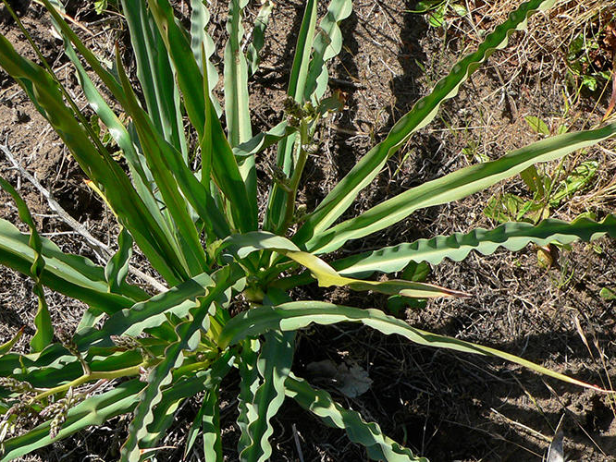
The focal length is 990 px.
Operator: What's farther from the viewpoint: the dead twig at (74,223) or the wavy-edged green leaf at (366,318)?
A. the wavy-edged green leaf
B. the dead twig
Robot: B
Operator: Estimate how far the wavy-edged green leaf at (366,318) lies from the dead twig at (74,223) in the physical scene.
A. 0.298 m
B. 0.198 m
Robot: A
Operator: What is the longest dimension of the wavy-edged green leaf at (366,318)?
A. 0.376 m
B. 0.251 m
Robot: B
